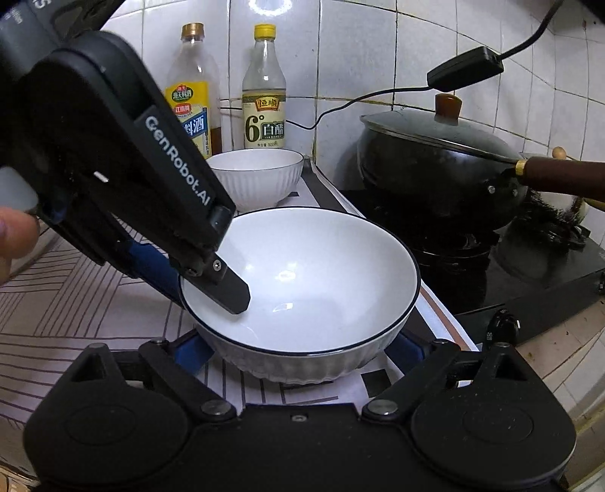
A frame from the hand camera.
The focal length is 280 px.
Of the spot at column 83, row 406 and the spot at column 344, row 262, is the latter farther from the camera?
Yes.
How far would I have to move to get from the spot at column 83, row 406 to the spot at column 386, row 463 in a straight line?
0.067 metres.
Please determine whether the spot at column 523, row 127 is closer to the camera than the spot at column 386, row 463.
No.
